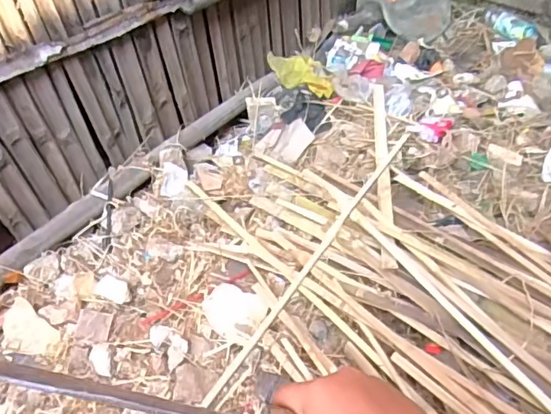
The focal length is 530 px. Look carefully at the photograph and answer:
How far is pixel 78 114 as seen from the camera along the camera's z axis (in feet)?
3.248

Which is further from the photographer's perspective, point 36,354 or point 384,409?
point 36,354

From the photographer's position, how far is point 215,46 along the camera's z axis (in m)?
1.199

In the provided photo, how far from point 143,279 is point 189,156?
352 mm

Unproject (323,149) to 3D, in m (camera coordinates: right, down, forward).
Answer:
(0.106, -0.128, 1.188)

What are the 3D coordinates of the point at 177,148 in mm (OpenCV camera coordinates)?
(-207, -123, 1124)

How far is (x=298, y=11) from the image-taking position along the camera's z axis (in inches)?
54.60

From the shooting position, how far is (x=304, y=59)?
1.393 m

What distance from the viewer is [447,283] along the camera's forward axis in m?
0.861

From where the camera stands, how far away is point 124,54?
101.7cm

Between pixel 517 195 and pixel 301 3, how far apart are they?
74.8 cm

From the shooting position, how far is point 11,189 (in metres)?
0.935

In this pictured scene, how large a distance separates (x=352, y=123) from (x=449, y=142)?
0.229 meters

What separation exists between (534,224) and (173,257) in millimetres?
674

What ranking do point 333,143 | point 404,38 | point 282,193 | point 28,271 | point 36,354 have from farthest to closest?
point 404,38
point 333,143
point 282,193
point 28,271
point 36,354

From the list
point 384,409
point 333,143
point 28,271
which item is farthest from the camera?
point 333,143

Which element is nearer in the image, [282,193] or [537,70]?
[282,193]

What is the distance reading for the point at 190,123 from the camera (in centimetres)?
120.2

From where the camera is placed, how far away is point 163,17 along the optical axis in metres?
1.050

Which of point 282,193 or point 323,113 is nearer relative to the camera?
point 282,193

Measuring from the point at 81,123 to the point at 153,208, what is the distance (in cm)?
21.1

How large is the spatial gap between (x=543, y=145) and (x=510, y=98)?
165 mm

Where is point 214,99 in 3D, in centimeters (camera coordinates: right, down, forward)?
(-14.3, -25.2, 125.4)
